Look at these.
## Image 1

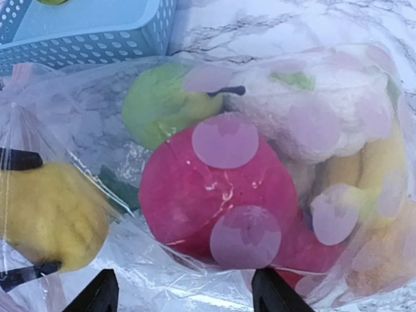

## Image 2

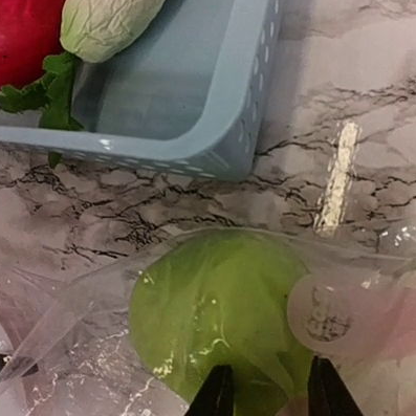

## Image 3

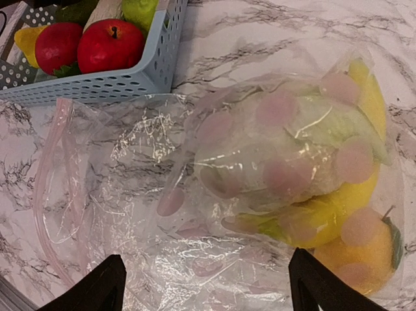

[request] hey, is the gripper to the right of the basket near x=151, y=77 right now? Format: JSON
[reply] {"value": true}
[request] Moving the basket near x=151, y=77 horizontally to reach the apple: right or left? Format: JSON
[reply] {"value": "left"}
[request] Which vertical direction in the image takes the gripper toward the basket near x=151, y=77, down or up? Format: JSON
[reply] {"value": "up"}
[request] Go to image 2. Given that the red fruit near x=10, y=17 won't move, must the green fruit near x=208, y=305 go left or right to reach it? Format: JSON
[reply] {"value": "left"}
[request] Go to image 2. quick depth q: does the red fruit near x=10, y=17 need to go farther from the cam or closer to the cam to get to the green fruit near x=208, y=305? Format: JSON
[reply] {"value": "closer"}
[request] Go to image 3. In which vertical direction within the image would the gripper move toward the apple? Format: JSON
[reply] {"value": "up"}
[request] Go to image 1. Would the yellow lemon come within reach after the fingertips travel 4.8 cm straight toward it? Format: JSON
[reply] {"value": false}
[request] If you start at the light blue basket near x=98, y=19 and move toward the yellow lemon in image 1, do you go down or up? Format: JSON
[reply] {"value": "down"}
